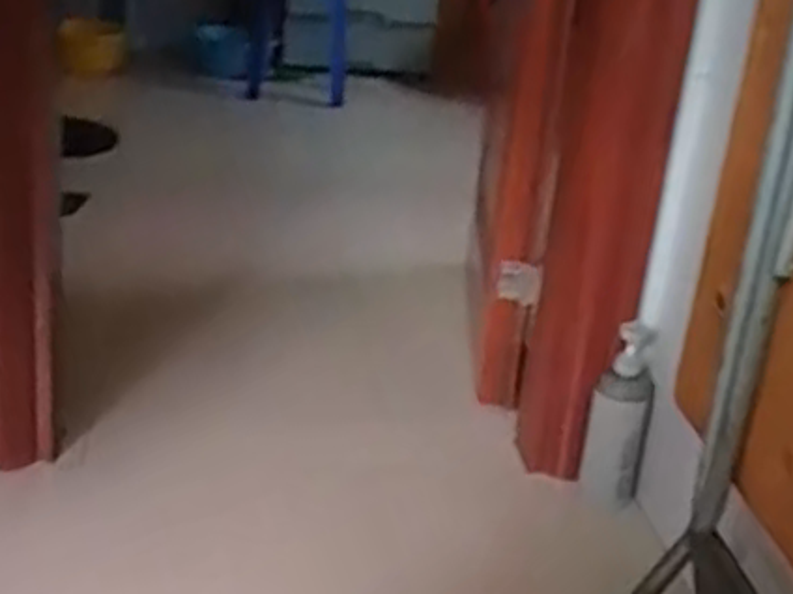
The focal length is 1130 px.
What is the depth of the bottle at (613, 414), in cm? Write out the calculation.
Opposite edges: (637, 319), (602, 503)
Actual size ≈ 26.8 cm
Size in the image = √((637 - 602)² + (503 - 319)²) = 187 px
Depth = focal length · actual size / size in the image = 1130 · 26.8 / 187 = 161.9 cm
